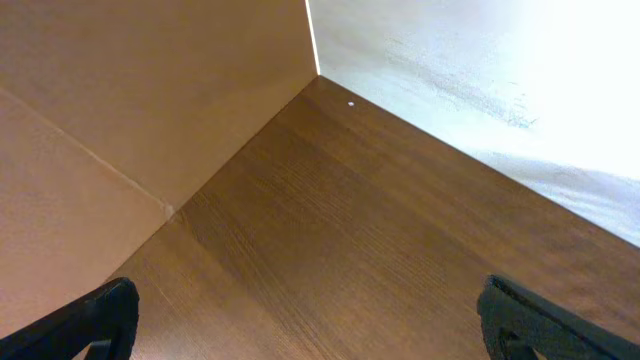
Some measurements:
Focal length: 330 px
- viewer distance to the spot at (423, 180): 57.6 centimetres
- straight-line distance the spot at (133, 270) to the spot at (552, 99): 69.0 centimetres
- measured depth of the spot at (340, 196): 58.2 centimetres
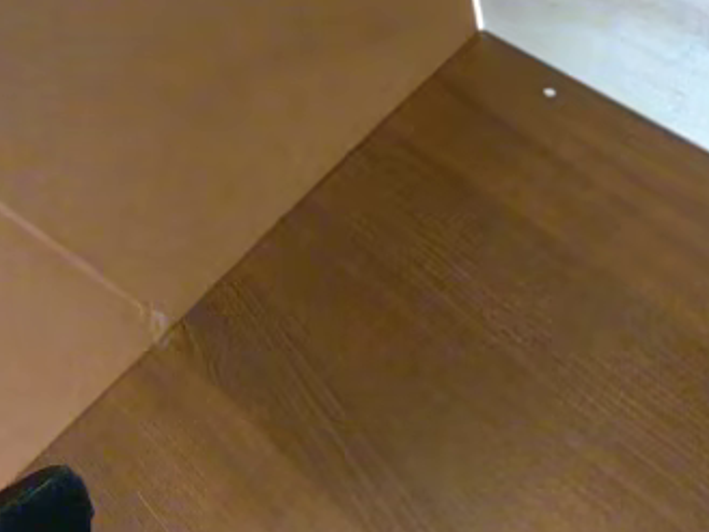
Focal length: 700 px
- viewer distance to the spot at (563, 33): 61.7 centimetres
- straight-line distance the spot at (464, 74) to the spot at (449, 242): 19.3 centimetres
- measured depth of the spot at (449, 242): 60.9 centimetres
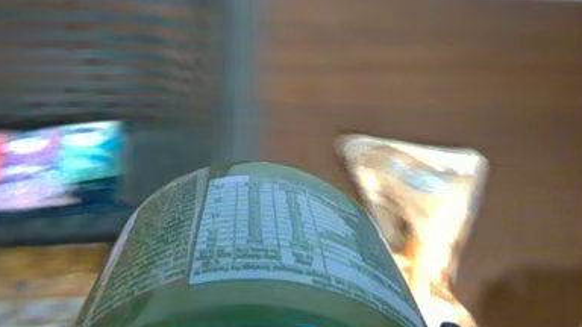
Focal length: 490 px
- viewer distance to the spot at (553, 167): 55.6 centimetres
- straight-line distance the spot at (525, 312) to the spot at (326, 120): 28.0 centimetres
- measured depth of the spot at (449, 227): 48.1 centimetres
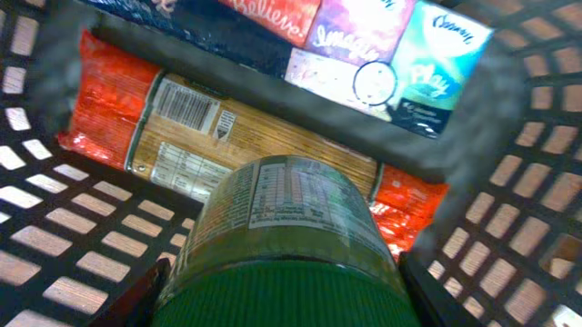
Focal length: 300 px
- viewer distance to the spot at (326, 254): 6.4 centimetres
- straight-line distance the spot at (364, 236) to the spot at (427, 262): 21.9 centimetres
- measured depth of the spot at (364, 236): 7.7 centimetres
